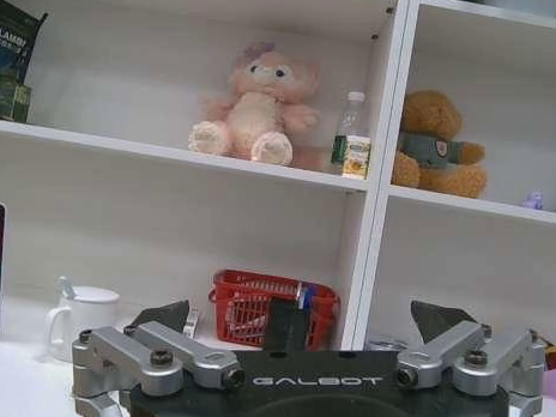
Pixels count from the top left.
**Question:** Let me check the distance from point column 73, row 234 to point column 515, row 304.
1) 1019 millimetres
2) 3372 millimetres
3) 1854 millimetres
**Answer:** 1)

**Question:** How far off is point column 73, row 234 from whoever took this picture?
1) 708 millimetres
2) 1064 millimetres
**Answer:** 2)

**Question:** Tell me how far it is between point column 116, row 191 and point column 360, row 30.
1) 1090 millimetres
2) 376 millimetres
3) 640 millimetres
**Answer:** 3)

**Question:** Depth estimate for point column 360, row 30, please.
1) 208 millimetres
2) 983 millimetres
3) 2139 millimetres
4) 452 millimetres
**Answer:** 2)

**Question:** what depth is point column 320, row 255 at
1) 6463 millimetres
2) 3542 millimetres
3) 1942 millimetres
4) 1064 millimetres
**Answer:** 4)

